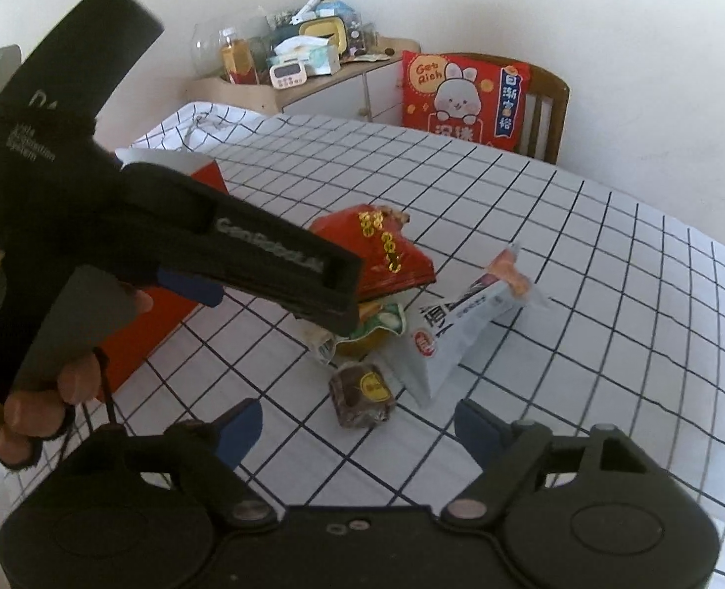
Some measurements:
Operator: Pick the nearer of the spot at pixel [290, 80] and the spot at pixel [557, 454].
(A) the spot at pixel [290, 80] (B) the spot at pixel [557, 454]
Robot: (B)
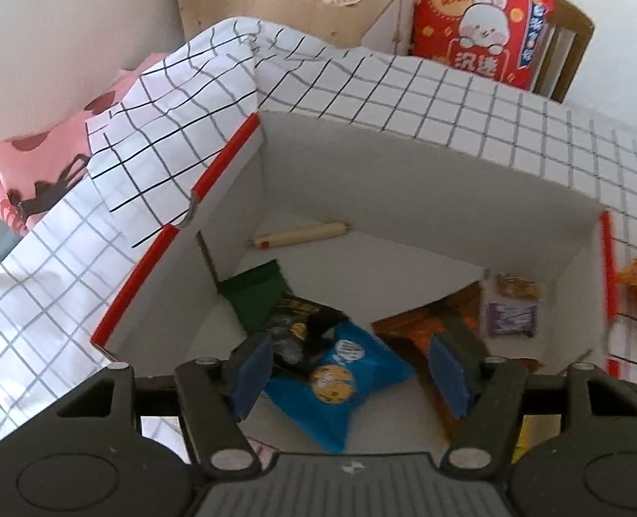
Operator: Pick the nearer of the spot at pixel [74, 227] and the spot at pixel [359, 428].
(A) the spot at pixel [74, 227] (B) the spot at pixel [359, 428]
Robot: (B)
